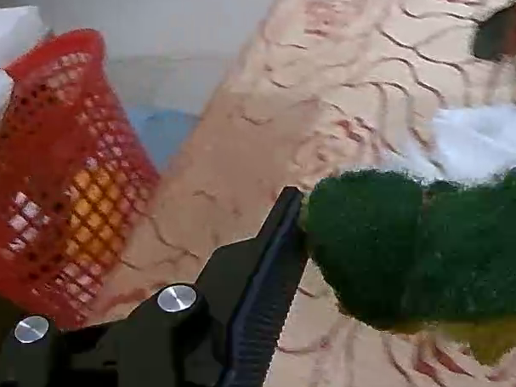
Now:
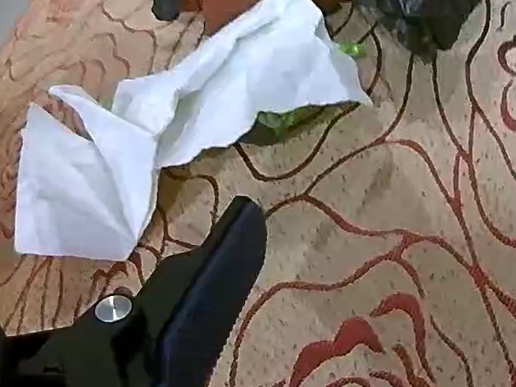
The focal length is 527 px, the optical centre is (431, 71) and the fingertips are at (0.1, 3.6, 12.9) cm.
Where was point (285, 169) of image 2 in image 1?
out of view
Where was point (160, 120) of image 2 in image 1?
out of view
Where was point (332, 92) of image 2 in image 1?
out of view
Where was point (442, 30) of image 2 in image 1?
out of view
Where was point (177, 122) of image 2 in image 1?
out of view
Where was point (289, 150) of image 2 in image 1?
out of view
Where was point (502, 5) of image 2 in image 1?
out of view
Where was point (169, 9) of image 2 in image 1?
[489, 49]
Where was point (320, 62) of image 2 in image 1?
out of view
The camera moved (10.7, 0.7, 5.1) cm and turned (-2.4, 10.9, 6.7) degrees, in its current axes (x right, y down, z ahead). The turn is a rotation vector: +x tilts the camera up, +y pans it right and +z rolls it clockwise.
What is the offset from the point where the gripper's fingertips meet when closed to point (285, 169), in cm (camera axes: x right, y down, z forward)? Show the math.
Match in image 1: out of view, so can't triangulate
Estimated depth ≈ 18.5 cm
Right of the camera ≈ -5.4 cm
Down from the camera ≈ 3.6 cm
Offset = (right, down, depth) - fingertips = (-5.4, 3.6, 18.5) - (0.1, 3.6, 12.9) = (-5.5, 0.0, 5.6) cm
Would the fingertips close on that exact spot? no
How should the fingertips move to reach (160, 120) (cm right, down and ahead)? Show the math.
Match in image 1: out of view, so can't triangulate
Estimated depth ≈ 16.2 cm
Right of the camera ≈ -9.3 cm
Down from the camera ≈ 1.7 cm
Offset = (right, down, depth) - fingertips = (-9.3, 1.7, 16.2) - (0.1, 3.6, 12.9) = (-9.4, -1.9, 3.3) cm
Would the fingertips close on that exact spot? no
